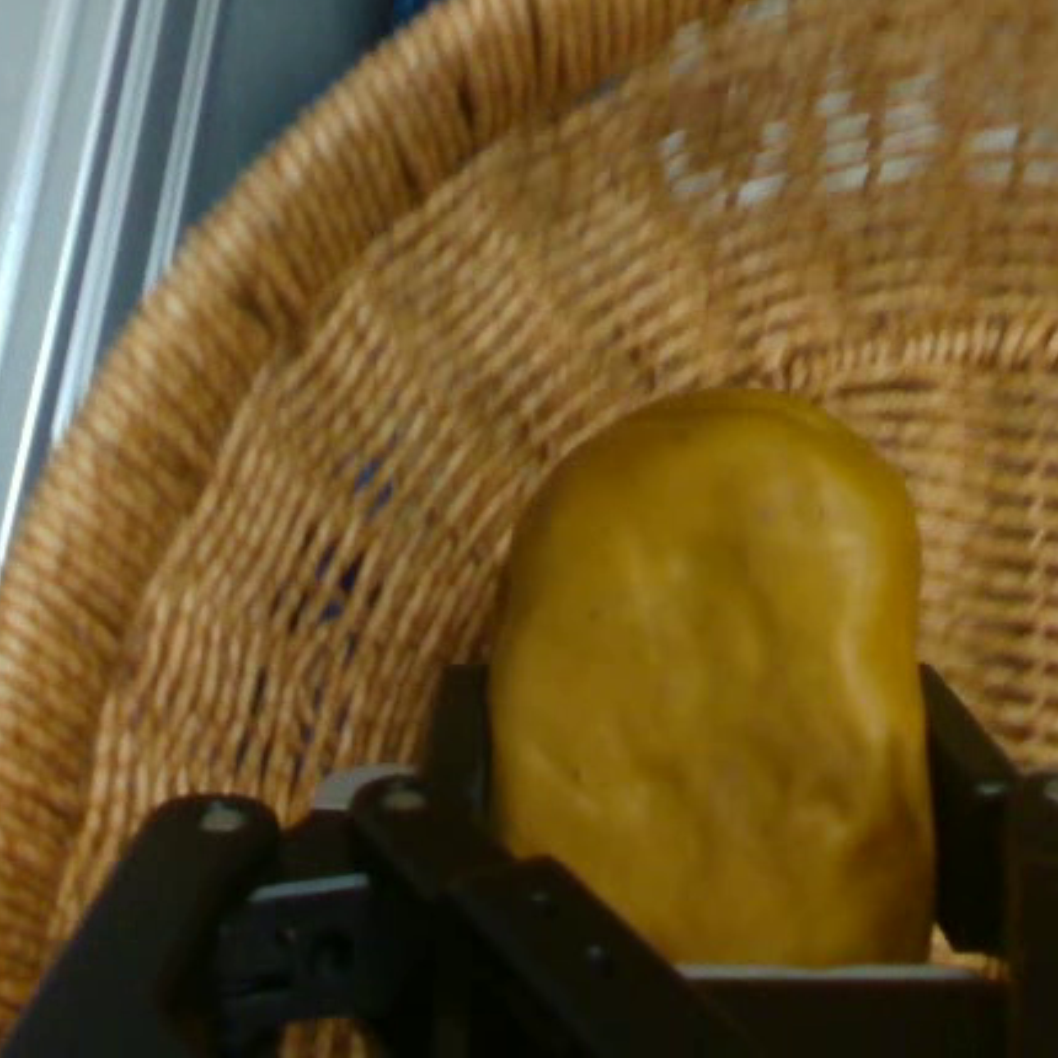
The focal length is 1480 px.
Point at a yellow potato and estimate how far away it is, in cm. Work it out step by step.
Pixel: (717, 675)
Edges: (489, 694), (921, 670)
Size in the image = √((921 - 489)² + (694 - 670)²) = 433 px
Actual size ≈ 4.4 cm
Depth = focal length · actual size / size in the image = 1480 · 4.4 / 433 = 15.0 cm
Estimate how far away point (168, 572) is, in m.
0.203
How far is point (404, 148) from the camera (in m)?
0.200
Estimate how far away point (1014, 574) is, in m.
0.227
